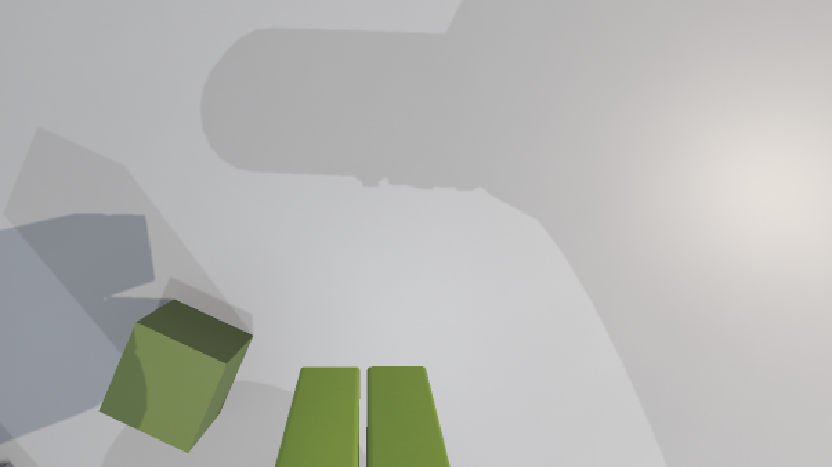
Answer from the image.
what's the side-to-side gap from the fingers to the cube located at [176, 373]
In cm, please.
left by 5.6 cm
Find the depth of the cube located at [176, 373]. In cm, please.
20.7 cm
